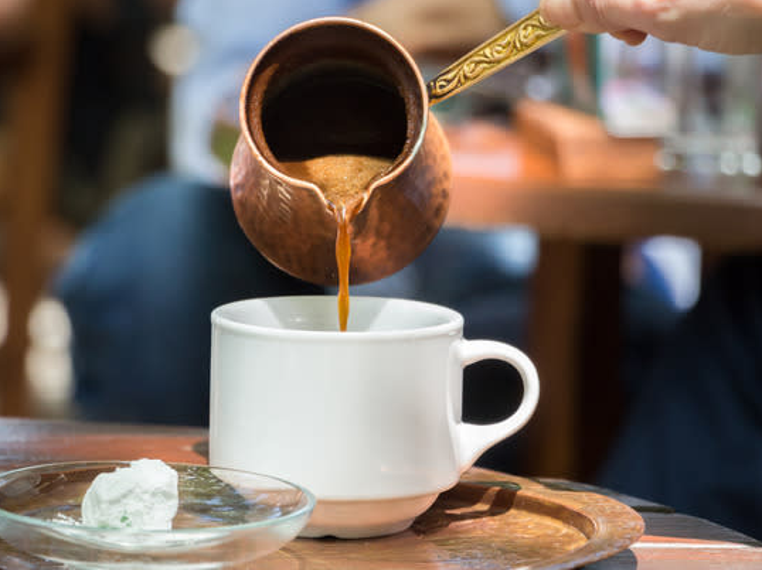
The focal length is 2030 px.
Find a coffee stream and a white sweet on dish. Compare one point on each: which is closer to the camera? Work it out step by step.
Coffee stream: at (342, 202), depth: about 70.0 cm
White sweet on dish: at (133, 497), depth: about 62.0 cm
Depths: 62.0 < 70.0
Closer: white sweet on dish
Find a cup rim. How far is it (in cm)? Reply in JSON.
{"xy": [343, 337], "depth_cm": 64.3}
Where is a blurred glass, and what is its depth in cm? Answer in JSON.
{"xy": [711, 112], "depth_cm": 123.2}
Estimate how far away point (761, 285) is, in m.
1.158
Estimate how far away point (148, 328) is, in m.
1.401
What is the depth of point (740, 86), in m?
1.212
